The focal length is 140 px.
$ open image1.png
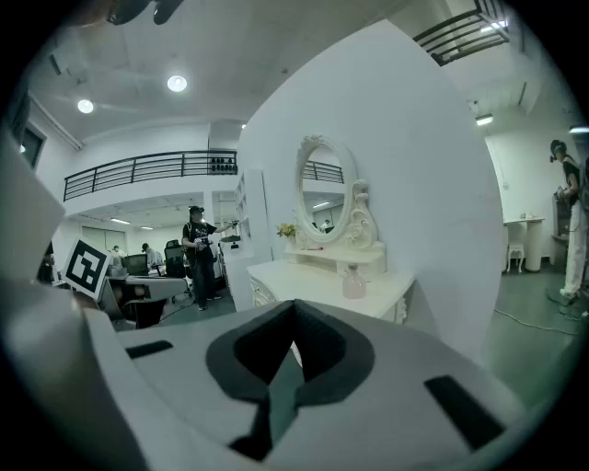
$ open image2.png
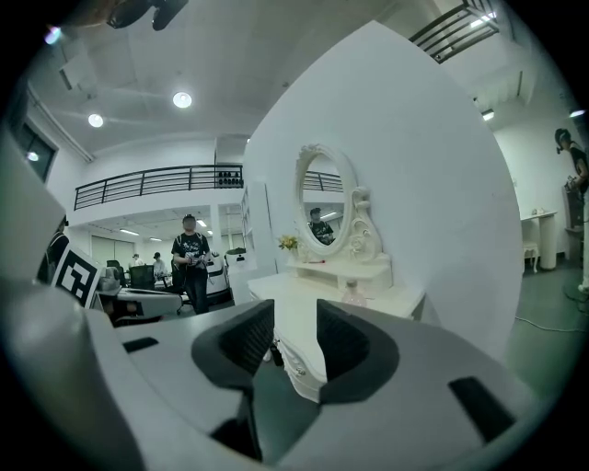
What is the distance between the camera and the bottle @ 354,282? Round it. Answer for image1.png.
~39 centimeters
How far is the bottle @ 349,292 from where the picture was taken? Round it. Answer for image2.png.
~35 centimeters
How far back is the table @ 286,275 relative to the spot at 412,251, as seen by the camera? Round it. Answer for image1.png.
~29 centimeters
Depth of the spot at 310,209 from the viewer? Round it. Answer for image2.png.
~95 centimeters
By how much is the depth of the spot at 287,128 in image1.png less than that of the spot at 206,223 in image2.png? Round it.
301 centimeters
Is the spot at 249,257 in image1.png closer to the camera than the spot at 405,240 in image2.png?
no
